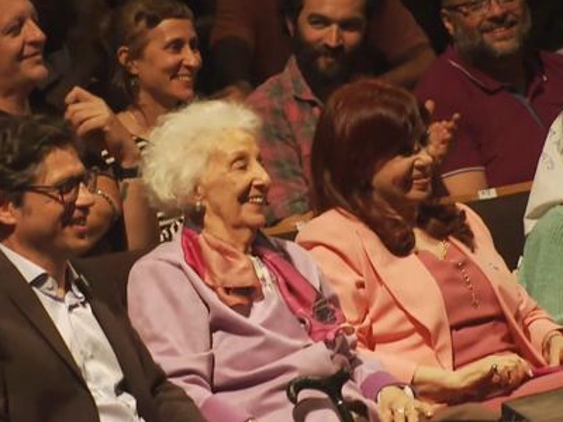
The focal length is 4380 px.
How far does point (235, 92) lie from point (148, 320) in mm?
2993

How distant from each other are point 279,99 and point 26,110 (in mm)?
1159

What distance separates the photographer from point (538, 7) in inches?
591

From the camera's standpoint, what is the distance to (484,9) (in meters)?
13.0

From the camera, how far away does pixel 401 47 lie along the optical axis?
532 inches

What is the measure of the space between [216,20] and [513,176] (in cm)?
137

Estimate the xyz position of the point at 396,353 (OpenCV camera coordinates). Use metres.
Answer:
(0.27, 0.33, 10.21)

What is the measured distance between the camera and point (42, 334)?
871cm

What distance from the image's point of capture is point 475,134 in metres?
12.6

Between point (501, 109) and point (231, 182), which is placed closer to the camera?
point (231, 182)

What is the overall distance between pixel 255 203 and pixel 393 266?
57 cm

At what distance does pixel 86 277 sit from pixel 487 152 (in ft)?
11.3

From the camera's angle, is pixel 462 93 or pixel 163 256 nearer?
pixel 163 256

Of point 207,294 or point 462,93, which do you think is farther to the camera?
point 462,93

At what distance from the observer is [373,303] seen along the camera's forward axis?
1025cm

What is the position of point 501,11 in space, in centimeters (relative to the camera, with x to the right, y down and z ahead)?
(65, -59, 1303)

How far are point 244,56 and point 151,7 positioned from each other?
125 centimetres

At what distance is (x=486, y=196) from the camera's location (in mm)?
11405

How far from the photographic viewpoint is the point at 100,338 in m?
9.07

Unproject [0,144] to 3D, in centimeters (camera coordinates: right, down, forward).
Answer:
(-58, -14, 901)

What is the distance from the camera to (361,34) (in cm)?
1267
